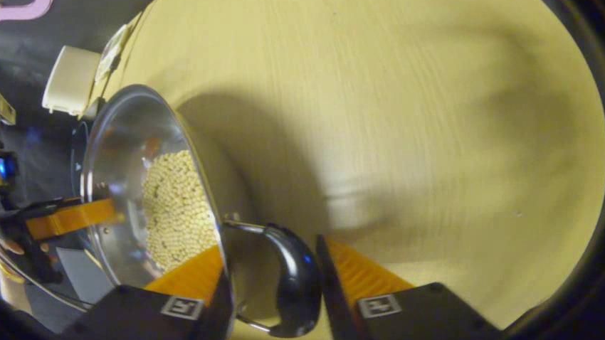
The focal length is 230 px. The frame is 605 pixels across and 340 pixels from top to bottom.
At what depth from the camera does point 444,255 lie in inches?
4.78

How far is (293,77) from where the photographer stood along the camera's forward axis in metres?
0.165

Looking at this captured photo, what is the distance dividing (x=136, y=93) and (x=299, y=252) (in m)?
0.191

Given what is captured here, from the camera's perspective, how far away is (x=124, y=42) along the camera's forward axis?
13.02 inches

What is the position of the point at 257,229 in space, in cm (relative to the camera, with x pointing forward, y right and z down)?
(10.9, -2.2, 3.4)

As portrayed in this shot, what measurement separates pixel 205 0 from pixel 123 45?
313 millimetres

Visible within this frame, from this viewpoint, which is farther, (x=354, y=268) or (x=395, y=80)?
(x=395, y=80)

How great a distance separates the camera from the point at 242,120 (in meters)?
0.184

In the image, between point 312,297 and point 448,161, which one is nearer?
point 312,297

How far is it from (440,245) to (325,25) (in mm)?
206

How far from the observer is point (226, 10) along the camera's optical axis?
0.644 feet

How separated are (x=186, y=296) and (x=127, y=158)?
0.243 m

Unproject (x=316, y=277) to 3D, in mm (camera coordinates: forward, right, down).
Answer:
(100, 8, 60)

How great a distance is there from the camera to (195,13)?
0.221 metres

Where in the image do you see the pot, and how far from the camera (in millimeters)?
(119,157), 219 millimeters

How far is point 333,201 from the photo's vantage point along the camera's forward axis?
154 mm

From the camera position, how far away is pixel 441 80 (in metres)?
0.121

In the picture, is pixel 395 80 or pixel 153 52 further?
pixel 153 52
